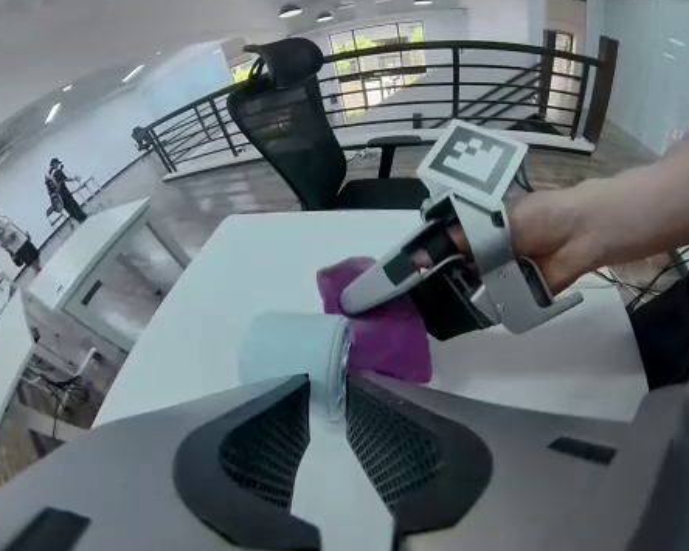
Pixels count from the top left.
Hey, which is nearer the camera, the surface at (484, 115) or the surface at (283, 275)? The surface at (283, 275) is nearer the lens.
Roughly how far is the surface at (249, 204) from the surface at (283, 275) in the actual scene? Best guess: 203.4 centimetres.
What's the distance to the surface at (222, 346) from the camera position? Close to 31.8 centimetres.
